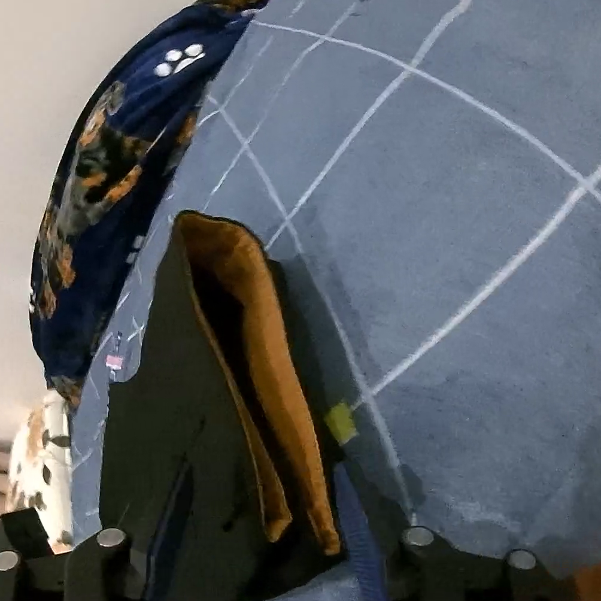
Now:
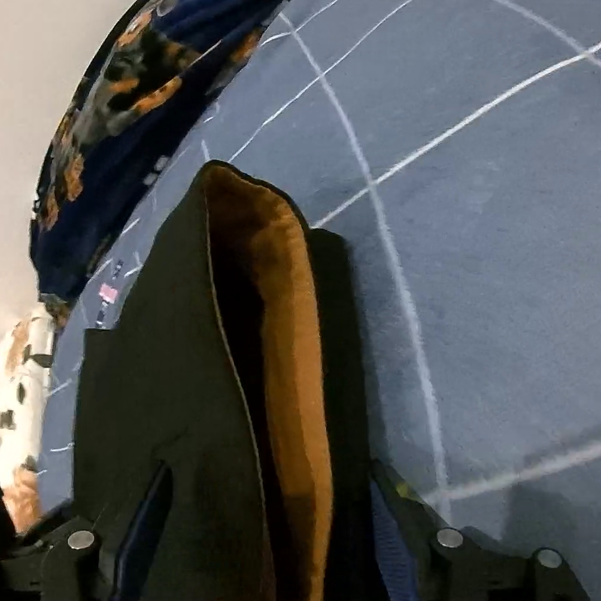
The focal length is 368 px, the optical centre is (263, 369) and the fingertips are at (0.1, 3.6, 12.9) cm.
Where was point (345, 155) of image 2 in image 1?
[267, 202]
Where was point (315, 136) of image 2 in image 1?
[246, 193]
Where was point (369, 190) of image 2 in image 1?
[286, 224]
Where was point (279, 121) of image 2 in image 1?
[222, 188]
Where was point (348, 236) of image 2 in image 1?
[279, 259]
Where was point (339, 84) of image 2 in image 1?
[257, 146]
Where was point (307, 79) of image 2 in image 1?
[236, 148]
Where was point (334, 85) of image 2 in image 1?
[253, 148]
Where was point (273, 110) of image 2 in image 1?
[217, 180]
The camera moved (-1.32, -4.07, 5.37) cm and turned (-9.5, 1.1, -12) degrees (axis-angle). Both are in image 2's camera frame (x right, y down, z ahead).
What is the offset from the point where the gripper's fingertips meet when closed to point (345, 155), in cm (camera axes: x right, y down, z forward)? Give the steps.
In image 1: (267, 202)
Lens distortion: too large to triangulate
Depth ≈ 15.3 cm
Right of the camera ≈ 4.0 cm
Down from the camera ≈ -10.4 cm
From the fingertips = (right, down, depth) - fingertips = (4.0, -10.4, 15.3) - (0.1, 3.6, 12.9) = (3.9, -14.0, 2.4) cm
Would closing now pinch that exact spot? no
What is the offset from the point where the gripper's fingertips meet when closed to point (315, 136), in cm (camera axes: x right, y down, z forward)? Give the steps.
In image 1: (246, 193)
Lens distortion: too large to triangulate
Depth ≈ 17.2 cm
Right of the camera ≈ 2.9 cm
Down from the camera ≈ -12.8 cm
From the fingertips = (right, down, depth) - fingertips = (2.9, -12.8, 17.2) - (0.1, 3.6, 12.9) = (2.8, -16.4, 4.3) cm
Would closing now pinch that exact spot? no
